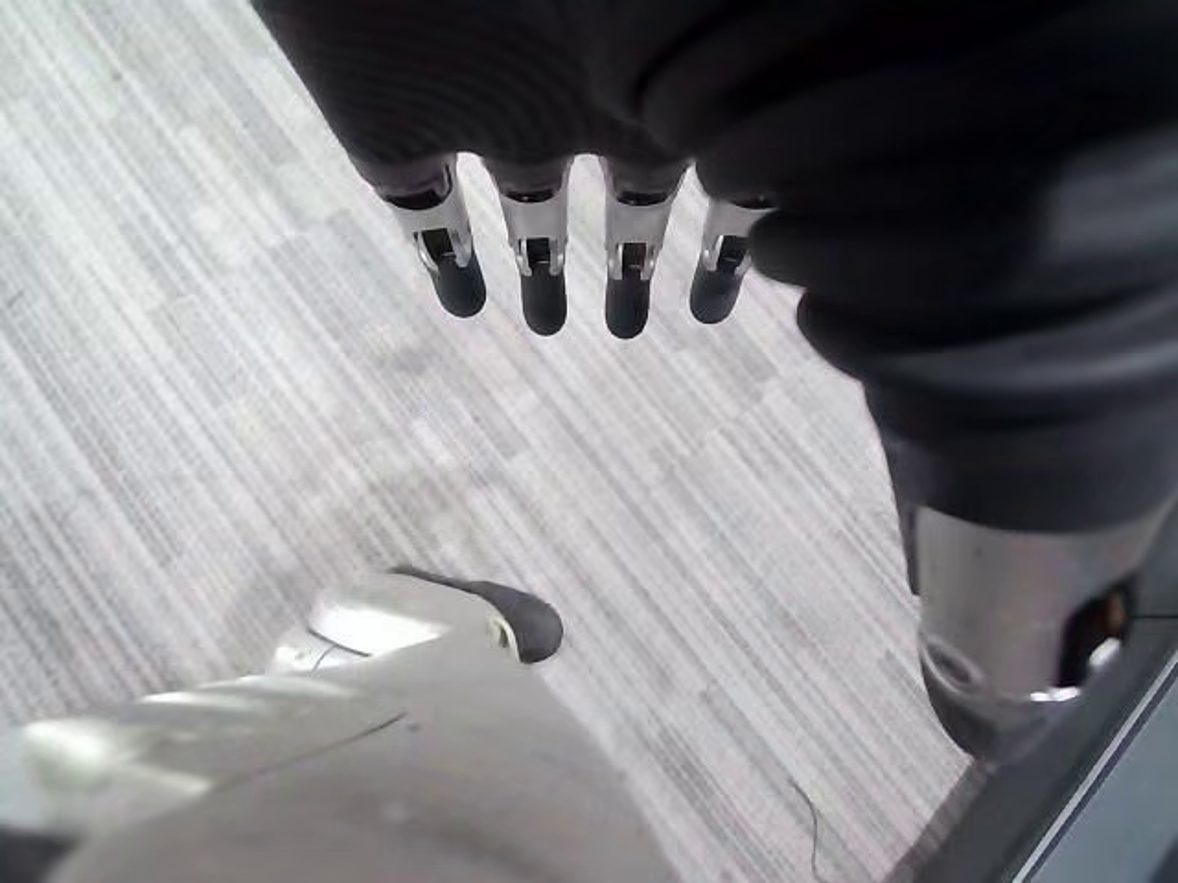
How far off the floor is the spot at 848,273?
roughly 22 inches
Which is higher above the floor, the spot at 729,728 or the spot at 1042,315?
the spot at 1042,315
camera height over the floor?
roughly 24 inches
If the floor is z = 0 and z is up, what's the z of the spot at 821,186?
roughly 22 inches
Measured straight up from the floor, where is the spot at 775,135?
roughly 22 inches
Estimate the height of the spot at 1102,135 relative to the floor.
roughly 22 inches
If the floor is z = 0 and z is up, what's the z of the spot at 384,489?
roughly 0 inches
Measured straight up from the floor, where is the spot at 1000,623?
roughly 21 inches
